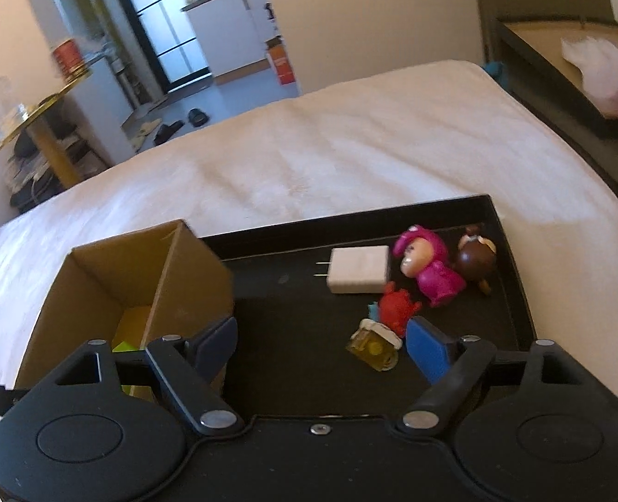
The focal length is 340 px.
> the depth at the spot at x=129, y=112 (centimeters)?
Approx. 255.5cm
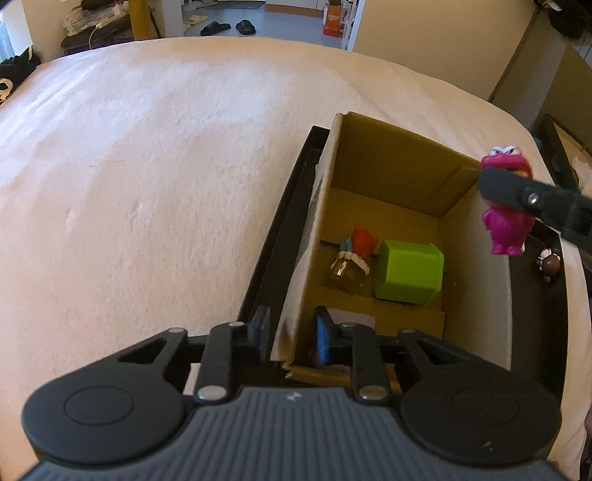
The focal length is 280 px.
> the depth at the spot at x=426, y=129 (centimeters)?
Approx. 38.8cm
